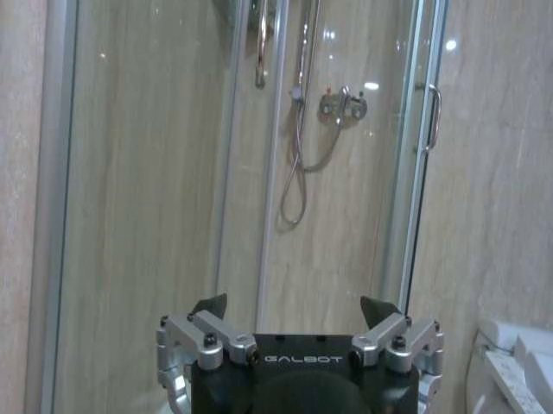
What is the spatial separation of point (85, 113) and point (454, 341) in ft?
4.71

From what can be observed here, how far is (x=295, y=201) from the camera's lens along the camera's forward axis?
4.255 ft

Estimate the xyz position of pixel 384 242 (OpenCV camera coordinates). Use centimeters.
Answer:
(45.5, 11.9, 123.3)

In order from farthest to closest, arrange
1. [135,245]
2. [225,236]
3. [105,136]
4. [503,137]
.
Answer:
[503,137] → [135,245] → [105,136] → [225,236]

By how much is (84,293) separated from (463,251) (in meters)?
1.35

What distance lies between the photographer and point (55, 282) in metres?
0.60

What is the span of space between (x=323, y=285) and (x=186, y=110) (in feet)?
2.61

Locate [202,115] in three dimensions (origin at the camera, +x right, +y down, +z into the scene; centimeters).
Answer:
(-32.1, -28.1, 114.7)

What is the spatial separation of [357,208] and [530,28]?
33.89 inches

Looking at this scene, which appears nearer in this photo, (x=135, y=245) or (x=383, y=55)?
(x=135, y=245)

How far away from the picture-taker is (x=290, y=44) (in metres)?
1.21

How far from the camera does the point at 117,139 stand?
2.363 ft

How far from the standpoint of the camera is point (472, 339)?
1.18 meters

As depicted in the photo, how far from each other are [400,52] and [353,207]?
1.785 feet

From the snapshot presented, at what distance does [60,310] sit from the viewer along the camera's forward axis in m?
0.61

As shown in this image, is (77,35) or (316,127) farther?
(316,127)

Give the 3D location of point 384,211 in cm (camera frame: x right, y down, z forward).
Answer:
(45.1, 1.6, 123.6)

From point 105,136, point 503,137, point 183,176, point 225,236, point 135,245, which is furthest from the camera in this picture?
point 503,137

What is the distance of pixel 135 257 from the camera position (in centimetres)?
75.8

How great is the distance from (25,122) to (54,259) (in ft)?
0.71

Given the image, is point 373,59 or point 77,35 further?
point 373,59

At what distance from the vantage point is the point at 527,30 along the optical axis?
1.13 metres

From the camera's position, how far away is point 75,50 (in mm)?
607
